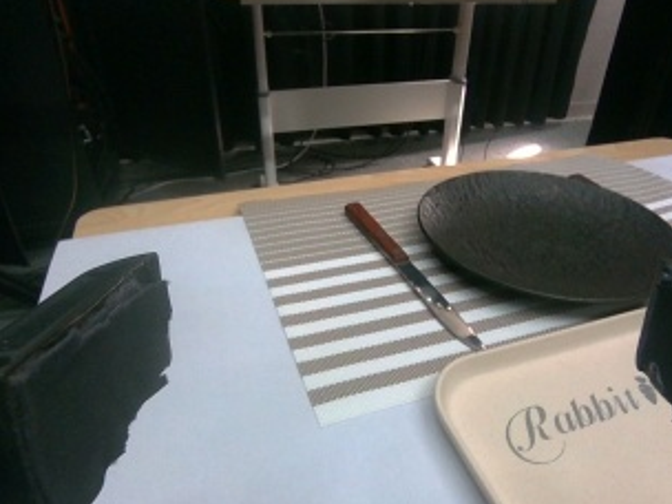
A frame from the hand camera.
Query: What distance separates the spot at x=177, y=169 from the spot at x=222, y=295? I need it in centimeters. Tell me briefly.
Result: Measured in 3D, the distance from the spot at x=177, y=169 to the spot at x=222, y=295 is 168.2 cm.
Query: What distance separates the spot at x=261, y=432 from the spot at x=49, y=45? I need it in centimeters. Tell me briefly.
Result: Measured in 3D, the distance from the spot at x=261, y=432 to the spot at x=49, y=45 is 128.6 cm.
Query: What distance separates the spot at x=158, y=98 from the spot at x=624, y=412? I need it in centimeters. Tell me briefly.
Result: Measured in 3D, the distance from the spot at x=158, y=98 to the spot at x=624, y=412 is 178.3 cm.
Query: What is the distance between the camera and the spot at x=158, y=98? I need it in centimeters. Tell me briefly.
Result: From where the picture was taken, the spot at x=158, y=98 is about 172.5 cm away.
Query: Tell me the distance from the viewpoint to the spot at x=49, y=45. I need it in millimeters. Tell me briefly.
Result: The z-distance from the camera to the spot at x=49, y=45 is 1187 mm.
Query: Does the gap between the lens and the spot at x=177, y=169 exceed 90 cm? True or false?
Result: True.
